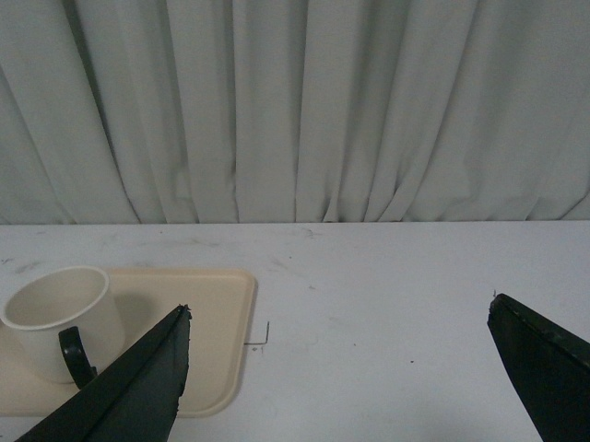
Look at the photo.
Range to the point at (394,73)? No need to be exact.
50 centimeters.
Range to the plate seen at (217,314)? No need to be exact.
46 centimeters.
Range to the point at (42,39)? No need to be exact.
46 centimeters.
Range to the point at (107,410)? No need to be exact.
6 centimeters.
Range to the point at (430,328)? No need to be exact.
44 centimeters.
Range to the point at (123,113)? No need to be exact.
53 centimeters.
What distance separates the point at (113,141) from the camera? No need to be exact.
55 centimeters.
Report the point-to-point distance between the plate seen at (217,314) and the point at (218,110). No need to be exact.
28 centimeters.
